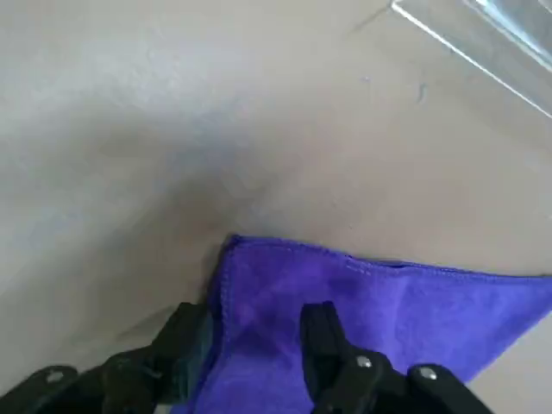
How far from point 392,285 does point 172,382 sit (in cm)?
14.7

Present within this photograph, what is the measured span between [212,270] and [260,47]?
11.2 centimetres

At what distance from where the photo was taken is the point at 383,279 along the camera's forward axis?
7.96 inches

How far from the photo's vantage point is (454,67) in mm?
196

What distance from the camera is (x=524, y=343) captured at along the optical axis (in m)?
0.273

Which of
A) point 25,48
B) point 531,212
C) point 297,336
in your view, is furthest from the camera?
point 531,212

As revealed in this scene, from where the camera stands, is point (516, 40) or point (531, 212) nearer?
point (516, 40)

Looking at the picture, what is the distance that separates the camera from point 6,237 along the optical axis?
139 mm

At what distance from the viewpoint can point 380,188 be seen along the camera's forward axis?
196 mm

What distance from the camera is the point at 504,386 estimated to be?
27.5 centimetres

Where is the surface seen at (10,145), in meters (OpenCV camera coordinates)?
(-0.108, -0.026, 0.134)

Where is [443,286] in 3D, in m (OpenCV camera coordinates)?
(0.112, 0.052, 0.224)

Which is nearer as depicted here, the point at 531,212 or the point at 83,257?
the point at 83,257

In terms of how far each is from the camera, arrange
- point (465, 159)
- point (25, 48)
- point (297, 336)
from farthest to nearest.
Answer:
point (465, 159)
point (297, 336)
point (25, 48)

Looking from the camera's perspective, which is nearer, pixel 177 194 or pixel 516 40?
pixel 177 194

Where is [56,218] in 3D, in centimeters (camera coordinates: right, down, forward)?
(-9.7, 0.4, 14.4)

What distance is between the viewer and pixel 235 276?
172 mm

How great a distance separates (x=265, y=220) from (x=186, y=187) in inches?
1.71

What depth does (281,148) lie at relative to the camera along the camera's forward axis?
0.561 ft

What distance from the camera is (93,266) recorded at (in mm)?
153

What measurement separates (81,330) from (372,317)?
159 millimetres

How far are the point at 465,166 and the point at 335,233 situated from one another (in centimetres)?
10.0

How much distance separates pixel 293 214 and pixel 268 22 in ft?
0.311
